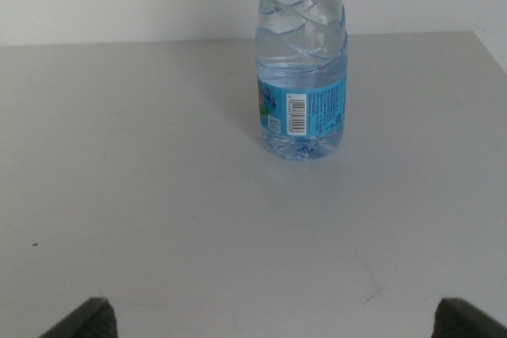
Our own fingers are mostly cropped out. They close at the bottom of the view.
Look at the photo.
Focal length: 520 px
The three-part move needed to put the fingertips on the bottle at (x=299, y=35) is 0.029 m right, 0.051 m up and 0.268 m forward.
